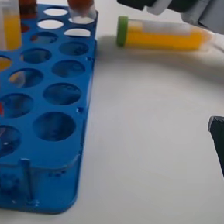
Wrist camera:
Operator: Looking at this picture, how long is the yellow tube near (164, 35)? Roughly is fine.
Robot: 11 cm.
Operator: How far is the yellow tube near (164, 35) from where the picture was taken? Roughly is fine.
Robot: 36 cm.
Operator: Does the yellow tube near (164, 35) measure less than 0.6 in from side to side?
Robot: No.
